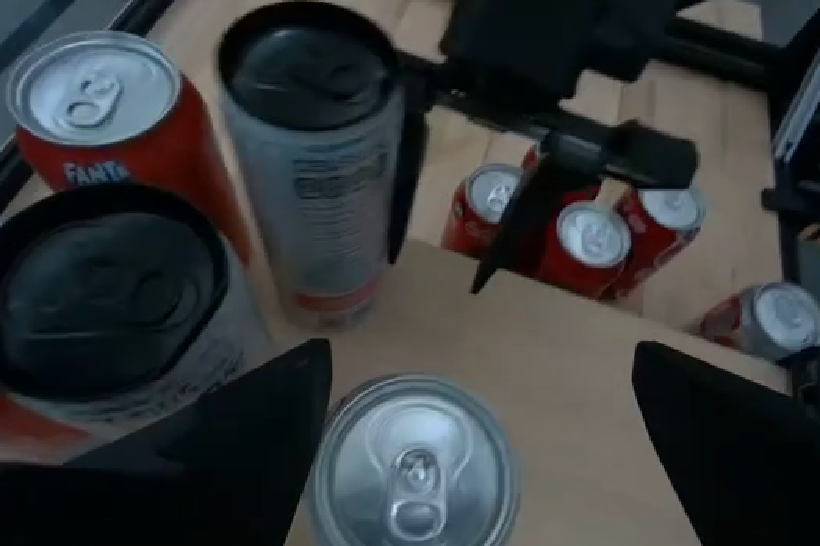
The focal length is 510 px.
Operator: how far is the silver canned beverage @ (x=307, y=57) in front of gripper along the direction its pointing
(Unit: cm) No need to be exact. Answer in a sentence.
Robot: The approach-axis offset between the TCP and the silver canned beverage @ (x=307, y=57) is 6 centimetres.
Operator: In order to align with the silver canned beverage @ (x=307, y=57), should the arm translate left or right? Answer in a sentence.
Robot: With respect to the fingers, the silver canned beverage @ (x=307, y=57) is located on the left.
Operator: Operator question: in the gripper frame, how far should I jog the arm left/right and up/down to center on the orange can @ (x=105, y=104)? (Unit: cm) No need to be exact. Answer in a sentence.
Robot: To center the orange can @ (x=105, y=104) on the tool axis, the gripper moves 12 centimetres to the left and 5 centimetres up.
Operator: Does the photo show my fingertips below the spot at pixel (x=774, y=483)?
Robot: No.
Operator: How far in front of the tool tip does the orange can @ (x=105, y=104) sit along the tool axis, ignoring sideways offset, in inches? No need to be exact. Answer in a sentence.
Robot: The gripper's remaining advance to be level with the orange can @ (x=105, y=104) is 3 inches.
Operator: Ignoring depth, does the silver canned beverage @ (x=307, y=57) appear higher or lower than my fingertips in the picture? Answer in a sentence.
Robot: The silver canned beverage @ (x=307, y=57) is higher in the picture.
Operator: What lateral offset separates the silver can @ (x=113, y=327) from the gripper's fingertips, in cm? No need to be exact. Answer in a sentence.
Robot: With respect to the gripper tips, the lateral displacement of the silver can @ (x=113, y=327) is 8 centimetres to the left.
